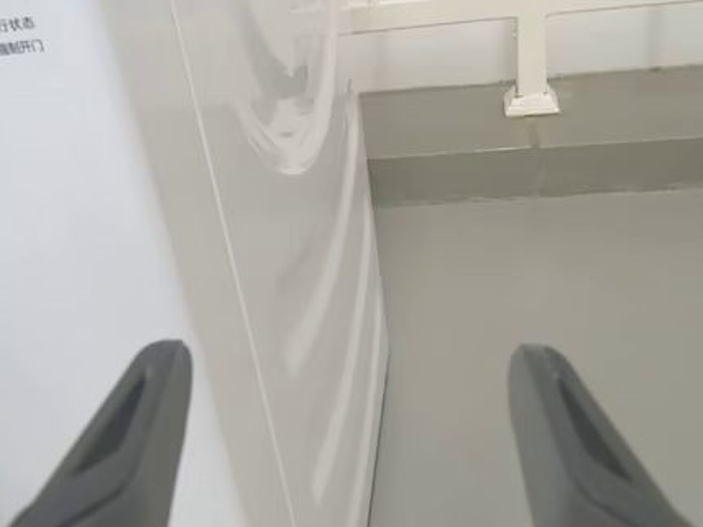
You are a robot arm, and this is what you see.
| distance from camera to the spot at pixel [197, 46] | 29.3 centimetres |
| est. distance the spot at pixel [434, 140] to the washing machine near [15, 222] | 87.6 centimetres |
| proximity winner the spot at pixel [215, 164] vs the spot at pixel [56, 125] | the spot at pixel [56, 125] |
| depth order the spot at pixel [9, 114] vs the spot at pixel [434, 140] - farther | the spot at pixel [434, 140] |
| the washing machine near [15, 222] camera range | 25.8 centimetres |
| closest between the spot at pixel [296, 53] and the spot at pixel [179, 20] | the spot at pixel [179, 20] |
